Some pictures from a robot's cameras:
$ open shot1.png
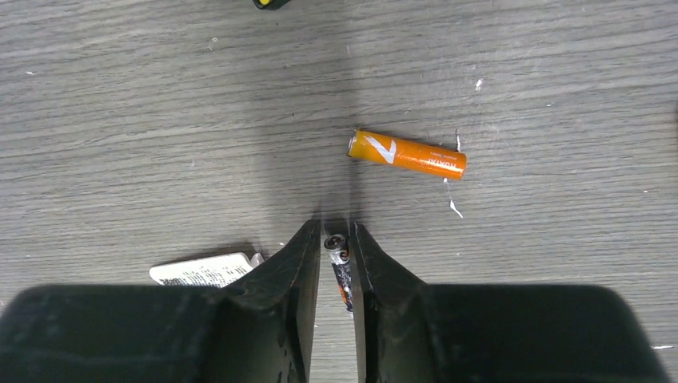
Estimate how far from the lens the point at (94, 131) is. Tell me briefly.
Around 13.8 cm.
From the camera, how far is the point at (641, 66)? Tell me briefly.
Looks like 11.4 cm.
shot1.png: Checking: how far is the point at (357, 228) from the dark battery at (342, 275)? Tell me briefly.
roughly 3.1 cm
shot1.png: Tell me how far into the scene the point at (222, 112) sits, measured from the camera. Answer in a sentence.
It's 13.1 cm away.
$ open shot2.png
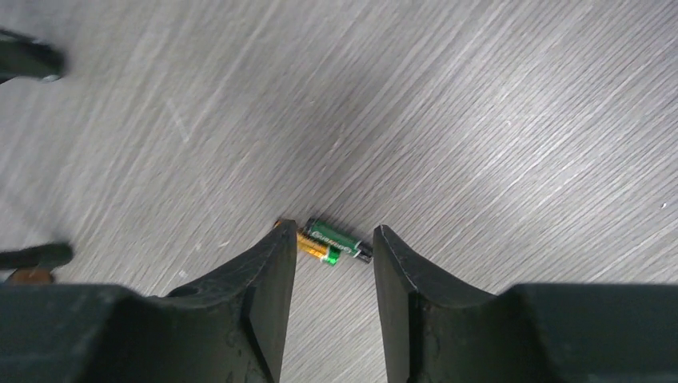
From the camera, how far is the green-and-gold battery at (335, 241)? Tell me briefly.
Estimated at 20.3 cm.
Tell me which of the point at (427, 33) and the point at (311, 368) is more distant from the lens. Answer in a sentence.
My answer is the point at (311, 368).
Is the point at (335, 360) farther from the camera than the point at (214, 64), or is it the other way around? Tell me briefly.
Farther: the point at (335, 360)
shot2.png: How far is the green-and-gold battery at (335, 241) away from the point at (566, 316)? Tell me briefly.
Somewhere around 17.3 cm.
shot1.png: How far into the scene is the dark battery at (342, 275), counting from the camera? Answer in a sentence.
It's about 15.4 cm away.
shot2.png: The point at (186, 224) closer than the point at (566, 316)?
nope
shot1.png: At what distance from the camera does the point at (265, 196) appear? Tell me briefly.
Around 14.6 cm.
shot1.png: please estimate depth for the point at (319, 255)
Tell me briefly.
Close to 14.7 cm.
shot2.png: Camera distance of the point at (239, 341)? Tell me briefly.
Close to 6.4 cm.
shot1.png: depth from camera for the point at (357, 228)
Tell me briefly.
Looks like 13.5 cm.
